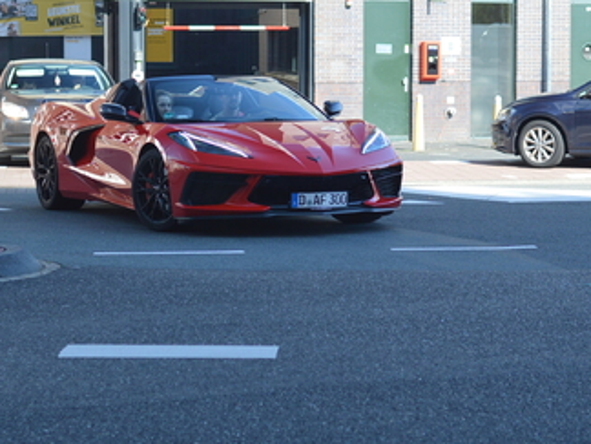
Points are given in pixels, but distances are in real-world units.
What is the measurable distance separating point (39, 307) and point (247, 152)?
12.3 ft

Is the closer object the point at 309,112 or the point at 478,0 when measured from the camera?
the point at 309,112

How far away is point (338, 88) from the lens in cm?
2801

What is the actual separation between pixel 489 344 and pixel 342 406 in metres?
1.44

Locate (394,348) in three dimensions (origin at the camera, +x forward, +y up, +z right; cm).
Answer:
(678, -57, 45)

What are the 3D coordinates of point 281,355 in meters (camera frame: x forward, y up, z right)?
(6.58, -0.59, -0.06)

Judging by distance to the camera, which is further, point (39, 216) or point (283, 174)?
point (39, 216)

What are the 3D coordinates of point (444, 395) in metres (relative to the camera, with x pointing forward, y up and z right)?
(5.80, -0.67, 0.58)

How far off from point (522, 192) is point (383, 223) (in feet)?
12.7

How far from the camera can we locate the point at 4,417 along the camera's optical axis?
5.51 m

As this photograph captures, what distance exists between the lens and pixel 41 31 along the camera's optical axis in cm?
4610

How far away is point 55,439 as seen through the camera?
5.18m

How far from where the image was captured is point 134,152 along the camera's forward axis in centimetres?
1238

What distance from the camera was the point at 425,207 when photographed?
14372 mm

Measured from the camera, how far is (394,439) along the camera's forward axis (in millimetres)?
5132

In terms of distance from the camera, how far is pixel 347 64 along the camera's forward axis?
91.9 ft

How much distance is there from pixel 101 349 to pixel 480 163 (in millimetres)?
15685

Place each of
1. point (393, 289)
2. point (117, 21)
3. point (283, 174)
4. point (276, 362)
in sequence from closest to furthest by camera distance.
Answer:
point (276, 362) → point (393, 289) → point (283, 174) → point (117, 21)

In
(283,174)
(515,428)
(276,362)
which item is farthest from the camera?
(283,174)

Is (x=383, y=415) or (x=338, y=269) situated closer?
(x=383, y=415)

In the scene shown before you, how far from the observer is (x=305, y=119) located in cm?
1273

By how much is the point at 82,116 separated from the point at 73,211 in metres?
1.10

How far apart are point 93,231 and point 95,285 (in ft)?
11.2
